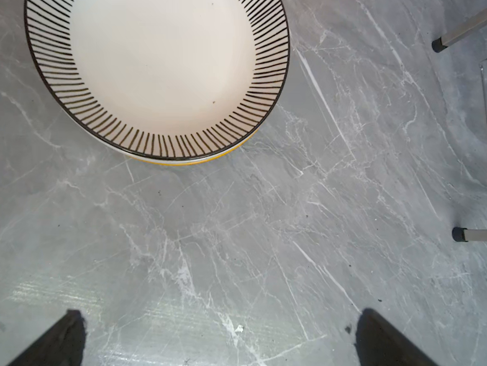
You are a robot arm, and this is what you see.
EE-frame delta to the finely striped plate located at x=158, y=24:
Left 6.2 centimeters / up 7.9 centimeters / forward 23.4 centimeters.
